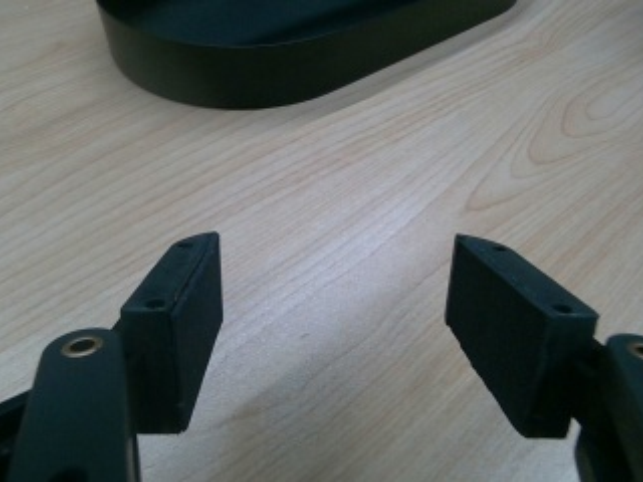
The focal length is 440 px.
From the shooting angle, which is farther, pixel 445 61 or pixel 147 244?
pixel 445 61

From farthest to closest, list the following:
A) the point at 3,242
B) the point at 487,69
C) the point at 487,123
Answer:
the point at 487,69, the point at 487,123, the point at 3,242

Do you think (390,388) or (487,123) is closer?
(390,388)

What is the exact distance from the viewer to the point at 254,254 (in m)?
0.154

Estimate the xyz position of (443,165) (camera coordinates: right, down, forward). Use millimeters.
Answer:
(51, -32, 190)

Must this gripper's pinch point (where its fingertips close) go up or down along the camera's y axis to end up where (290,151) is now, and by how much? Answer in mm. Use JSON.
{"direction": "up", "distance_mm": 46}

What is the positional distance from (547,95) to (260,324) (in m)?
0.191

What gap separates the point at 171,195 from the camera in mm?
168

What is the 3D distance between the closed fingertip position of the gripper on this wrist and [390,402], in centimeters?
4.4

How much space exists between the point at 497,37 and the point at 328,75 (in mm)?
122

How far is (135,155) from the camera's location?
0.181m

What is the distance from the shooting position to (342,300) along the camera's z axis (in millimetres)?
145

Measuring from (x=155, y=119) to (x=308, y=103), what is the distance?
0.238 feet

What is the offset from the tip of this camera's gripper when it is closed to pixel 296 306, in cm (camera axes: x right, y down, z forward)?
(-1.1, 1.4, 2.8)

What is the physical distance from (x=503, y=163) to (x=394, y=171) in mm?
48

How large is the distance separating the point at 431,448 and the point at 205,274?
0.259ft

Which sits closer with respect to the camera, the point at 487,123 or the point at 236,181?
the point at 236,181

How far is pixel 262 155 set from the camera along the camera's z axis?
0.612 ft

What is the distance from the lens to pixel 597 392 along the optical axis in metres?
0.066

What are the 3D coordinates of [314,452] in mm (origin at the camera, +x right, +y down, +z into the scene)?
(-2, 56, 115)

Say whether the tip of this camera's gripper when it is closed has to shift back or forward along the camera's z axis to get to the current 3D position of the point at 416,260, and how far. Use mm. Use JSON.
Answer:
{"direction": "forward", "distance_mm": 43}

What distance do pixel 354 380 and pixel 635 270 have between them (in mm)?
111

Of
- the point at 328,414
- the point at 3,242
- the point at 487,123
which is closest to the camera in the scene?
the point at 328,414

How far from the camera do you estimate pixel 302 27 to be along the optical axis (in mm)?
255

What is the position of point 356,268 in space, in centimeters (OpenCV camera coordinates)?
(1.2, 0.9, 15.3)

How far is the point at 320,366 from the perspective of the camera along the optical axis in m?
0.130

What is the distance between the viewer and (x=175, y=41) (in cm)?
18.1
